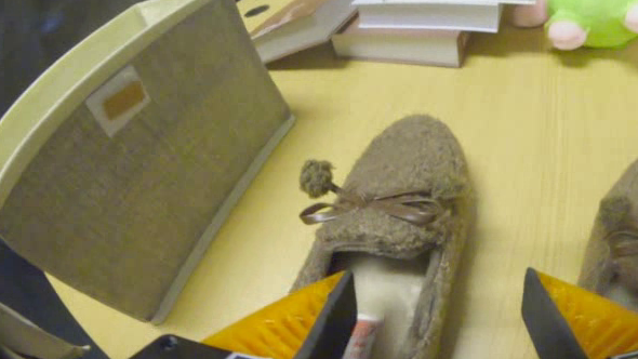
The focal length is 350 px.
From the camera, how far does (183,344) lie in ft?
0.298

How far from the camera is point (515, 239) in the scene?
0.210m

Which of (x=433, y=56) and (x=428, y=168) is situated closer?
(x=428, y=168)

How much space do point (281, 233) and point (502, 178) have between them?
0.181 m

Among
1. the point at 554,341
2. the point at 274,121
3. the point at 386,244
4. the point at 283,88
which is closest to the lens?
the point at 554,341

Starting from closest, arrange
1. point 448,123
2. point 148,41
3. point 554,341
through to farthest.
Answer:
1. point 554,341
2. point 148,41
3. point 448,123

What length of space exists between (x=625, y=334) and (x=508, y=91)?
0.959ft

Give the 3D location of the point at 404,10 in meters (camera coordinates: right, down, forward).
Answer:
(0.079, -0.204, 0.327)

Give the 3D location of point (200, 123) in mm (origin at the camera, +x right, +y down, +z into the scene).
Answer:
(-99, -47, 275)

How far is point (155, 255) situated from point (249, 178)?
0.409 ft

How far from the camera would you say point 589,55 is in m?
0.286

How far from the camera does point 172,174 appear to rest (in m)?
0.264

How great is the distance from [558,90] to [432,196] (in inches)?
8.70

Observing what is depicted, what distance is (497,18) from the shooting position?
0.290 meters

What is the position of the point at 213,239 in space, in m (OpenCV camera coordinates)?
(-0.098, 0.061, 0.308)

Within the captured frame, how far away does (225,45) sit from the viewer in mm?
266

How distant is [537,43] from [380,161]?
292 mm

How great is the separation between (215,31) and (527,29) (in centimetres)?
36.8

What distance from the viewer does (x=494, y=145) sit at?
0.263 metres

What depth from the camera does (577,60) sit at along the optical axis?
0.289 meters

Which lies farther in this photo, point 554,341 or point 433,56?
point 433,56

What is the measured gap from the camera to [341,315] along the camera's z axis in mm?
131

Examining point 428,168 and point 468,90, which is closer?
point 428,168
